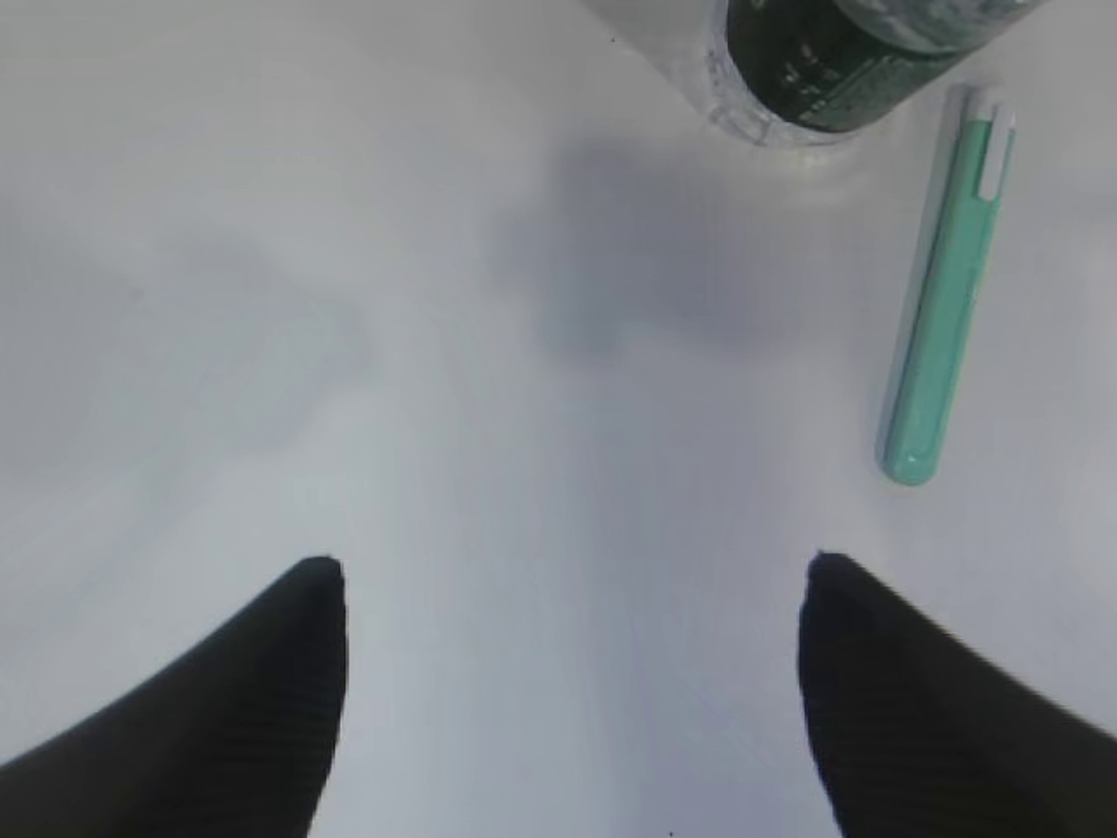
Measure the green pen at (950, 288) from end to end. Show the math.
Physical size ≈ 12.4 cm
Edges: (904, 482), (998, 95)
Size in pixels = √((998 − 904)² + (482 − 95)²) = 398 px
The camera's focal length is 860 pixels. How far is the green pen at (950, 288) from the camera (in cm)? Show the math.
Depth = focal length × physical size / size in pixels = 860 × 12.4 / 398 = 26.8 cm
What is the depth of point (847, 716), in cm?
10.3
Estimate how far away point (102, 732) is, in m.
0.077
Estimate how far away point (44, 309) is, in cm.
24.7
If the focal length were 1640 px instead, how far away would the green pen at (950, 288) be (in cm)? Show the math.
Depth = focal length × physical size / size in pixels = 1640 × 12.4 / 398 = 51.1 cm
